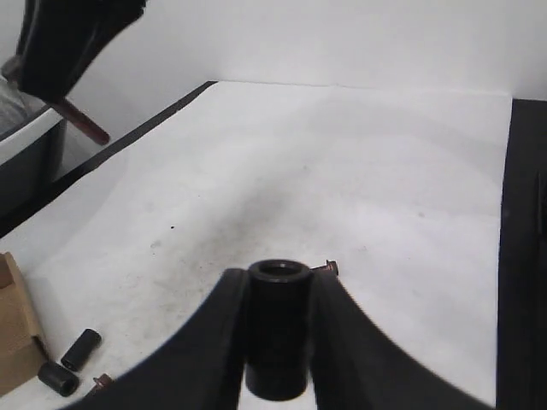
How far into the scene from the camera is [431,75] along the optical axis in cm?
71.2

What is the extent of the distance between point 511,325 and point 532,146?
31.8 cm

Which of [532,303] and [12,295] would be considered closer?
[532,303]

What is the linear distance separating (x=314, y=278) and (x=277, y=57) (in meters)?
0.762

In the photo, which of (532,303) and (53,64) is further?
(532,303)

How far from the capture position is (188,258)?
18.58 inches

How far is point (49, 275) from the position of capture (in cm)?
47.6

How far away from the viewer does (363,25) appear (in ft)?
2.335

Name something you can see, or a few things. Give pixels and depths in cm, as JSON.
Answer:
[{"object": "upright black sleeve", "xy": [278, 325], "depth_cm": 10.6}]

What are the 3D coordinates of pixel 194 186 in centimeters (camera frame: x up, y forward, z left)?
(0.0, 59.6, 11.3)

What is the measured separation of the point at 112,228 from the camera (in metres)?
0.536

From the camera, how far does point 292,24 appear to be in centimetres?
76.5

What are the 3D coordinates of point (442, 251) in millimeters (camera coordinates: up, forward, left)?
(-66, 434, -172)

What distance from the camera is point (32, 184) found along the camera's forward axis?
0.637m

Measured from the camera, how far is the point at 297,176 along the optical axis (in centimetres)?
58.5

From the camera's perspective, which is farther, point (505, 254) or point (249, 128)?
point (249, 128)

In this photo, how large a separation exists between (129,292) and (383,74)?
0.554 metres

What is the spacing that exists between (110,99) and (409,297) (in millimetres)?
929
